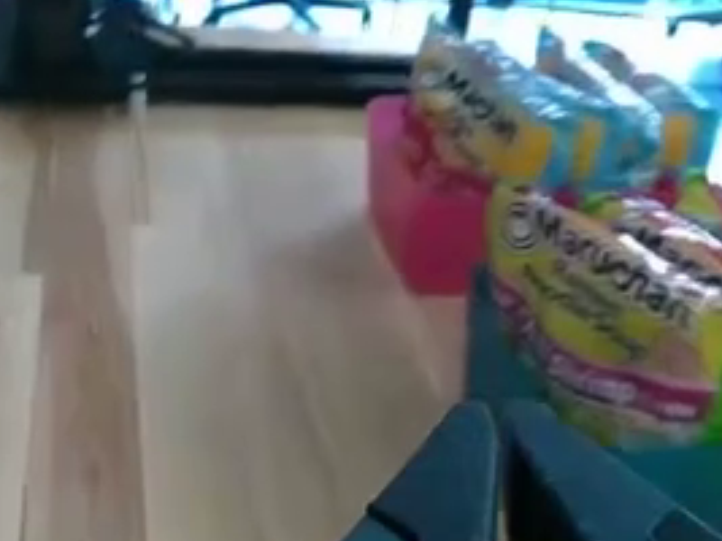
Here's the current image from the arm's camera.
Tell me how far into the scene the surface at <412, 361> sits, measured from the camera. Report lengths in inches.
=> Close to 17.2 inches.
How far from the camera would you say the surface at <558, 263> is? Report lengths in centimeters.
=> Maybe 34.2 centimeters.
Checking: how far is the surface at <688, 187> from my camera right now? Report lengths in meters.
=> Depth: 0.386 meters.
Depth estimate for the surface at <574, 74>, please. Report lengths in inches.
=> The surface at <574, 74> sits about 19.7 inches away.
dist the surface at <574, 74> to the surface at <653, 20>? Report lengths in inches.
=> roughly 153.1 inches
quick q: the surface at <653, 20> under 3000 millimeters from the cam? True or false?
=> false
